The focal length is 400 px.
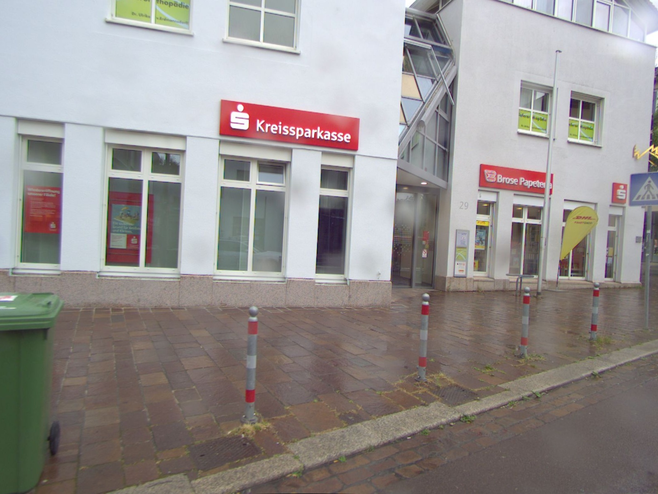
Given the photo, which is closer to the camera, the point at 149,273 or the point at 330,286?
the point at 149,273

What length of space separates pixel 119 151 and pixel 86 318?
10.4 ft

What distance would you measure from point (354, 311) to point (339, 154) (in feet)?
10.7

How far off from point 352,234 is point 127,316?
475cm

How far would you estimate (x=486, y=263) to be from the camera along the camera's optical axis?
13257 millimetres

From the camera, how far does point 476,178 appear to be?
501 inches

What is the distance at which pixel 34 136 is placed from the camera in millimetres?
7342

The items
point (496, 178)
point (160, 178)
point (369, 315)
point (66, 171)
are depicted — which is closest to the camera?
point (66, 171)

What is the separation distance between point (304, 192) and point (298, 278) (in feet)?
5.70

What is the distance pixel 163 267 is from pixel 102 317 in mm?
1391

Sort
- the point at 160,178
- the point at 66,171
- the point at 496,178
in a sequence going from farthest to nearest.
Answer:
the point at 496,178
the point at 160,178
the point at 66,171

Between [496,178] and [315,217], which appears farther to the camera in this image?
[496,178]

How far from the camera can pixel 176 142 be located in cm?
773

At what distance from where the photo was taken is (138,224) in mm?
7735

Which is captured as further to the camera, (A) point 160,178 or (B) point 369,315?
(B) point 369,315

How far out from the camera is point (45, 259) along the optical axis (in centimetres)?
730

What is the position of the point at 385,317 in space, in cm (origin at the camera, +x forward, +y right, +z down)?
(891, 122, 147)

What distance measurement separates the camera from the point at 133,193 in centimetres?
790

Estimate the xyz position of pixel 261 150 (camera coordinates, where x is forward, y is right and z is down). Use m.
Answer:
(8.23, -1.38, -1.90)

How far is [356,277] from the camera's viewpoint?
8.81m

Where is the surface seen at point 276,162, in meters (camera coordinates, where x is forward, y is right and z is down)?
(8.72, -1.14, -1.75)

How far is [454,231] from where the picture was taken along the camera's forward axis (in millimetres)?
12507

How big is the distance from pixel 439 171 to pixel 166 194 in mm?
8221
